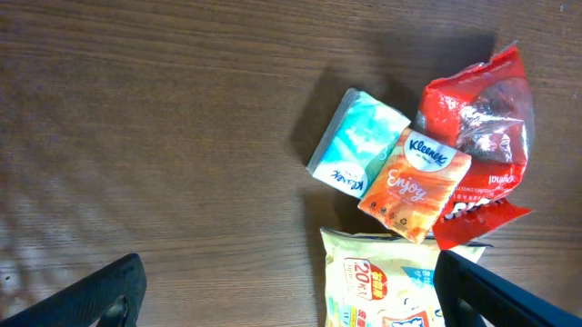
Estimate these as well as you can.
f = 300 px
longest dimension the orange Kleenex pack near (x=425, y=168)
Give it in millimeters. ~74mm
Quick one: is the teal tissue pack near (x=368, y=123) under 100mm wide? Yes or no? yes
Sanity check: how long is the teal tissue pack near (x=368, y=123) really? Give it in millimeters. ~73mm
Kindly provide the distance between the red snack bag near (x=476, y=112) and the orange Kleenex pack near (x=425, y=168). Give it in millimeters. ~56mm
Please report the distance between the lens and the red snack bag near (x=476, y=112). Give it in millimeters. ~215mm
